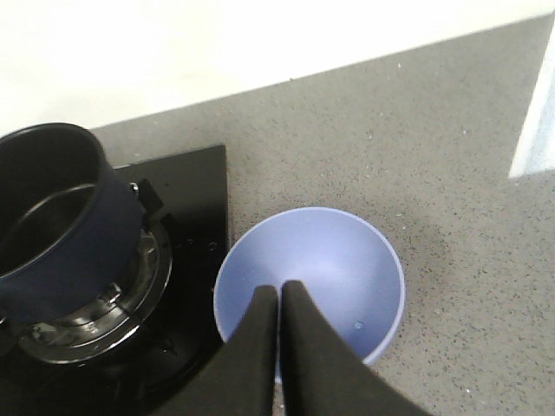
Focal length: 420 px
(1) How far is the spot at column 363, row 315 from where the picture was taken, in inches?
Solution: 14.4
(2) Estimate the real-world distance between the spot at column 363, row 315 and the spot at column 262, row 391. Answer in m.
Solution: 0.315
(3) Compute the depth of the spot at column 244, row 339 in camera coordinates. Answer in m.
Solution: 0.084
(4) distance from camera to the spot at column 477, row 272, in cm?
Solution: 38.2
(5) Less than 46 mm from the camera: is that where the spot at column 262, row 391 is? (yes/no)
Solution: No
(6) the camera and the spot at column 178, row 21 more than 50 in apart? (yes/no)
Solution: No
